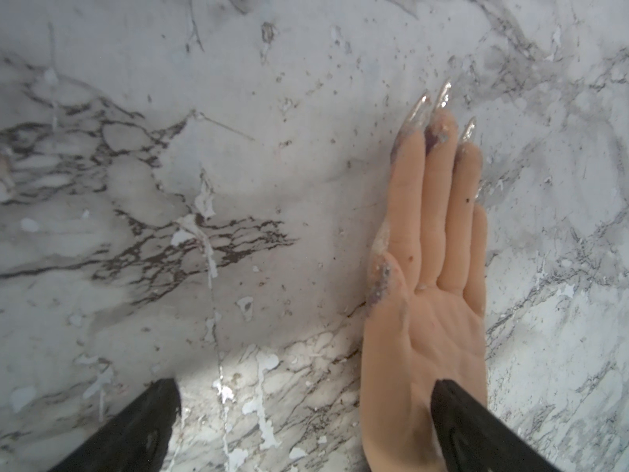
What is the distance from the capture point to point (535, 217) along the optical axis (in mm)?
203

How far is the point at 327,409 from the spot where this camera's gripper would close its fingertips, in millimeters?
45

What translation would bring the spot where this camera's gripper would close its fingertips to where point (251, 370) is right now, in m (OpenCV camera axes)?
(-0.021, 0.000, 0.013)

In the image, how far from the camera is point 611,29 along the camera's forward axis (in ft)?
0.750

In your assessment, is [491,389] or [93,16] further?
[491,389]

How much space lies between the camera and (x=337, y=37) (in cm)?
11.2

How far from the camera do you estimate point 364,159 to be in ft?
0.408

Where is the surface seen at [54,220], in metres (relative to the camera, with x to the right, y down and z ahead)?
(-0.076, -0.004, 0.073)

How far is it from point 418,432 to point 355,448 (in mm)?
57

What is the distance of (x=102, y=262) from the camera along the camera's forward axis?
0.262 ft

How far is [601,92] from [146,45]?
0.331m

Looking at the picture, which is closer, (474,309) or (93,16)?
(93,16)

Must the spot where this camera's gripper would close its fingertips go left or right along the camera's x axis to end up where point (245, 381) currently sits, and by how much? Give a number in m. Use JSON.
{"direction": "left", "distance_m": 0.023}

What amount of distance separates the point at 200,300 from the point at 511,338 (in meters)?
0.223

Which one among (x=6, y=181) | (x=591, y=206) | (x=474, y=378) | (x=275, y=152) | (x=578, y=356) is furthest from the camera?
(x=578, y=356)

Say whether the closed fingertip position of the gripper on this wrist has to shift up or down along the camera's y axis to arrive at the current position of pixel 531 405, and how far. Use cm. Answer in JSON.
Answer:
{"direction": "down", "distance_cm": 8.2}

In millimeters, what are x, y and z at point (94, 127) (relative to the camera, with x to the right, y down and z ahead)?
(-66, -30, 76)

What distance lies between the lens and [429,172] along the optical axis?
129 millimetres

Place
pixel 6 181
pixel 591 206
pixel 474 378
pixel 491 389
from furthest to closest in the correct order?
pixel 591 206 → pixel 491 389 → pixel 474 378 → pixel 6 181

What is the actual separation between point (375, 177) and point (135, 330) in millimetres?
114

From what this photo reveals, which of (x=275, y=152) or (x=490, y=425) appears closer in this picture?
(x=490, y=425)

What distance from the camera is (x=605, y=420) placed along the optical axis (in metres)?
0.327

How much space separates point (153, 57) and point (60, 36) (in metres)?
0.023

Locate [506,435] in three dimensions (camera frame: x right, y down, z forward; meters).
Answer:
(0.047, 0.046, 0.067)

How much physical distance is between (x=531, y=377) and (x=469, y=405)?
21.1cm

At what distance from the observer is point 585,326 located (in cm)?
26.9

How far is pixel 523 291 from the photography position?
206 mm
